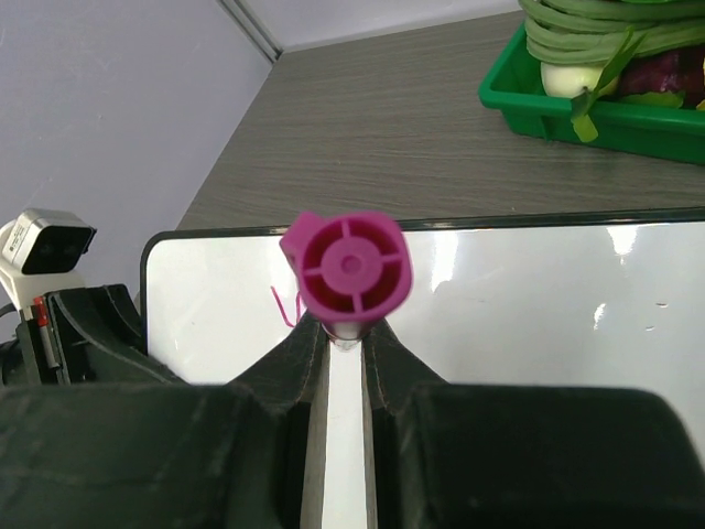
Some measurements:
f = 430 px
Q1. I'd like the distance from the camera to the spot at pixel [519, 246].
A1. 19.0cm

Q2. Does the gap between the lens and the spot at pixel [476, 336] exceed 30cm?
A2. No

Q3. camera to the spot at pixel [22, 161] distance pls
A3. 58.8cm

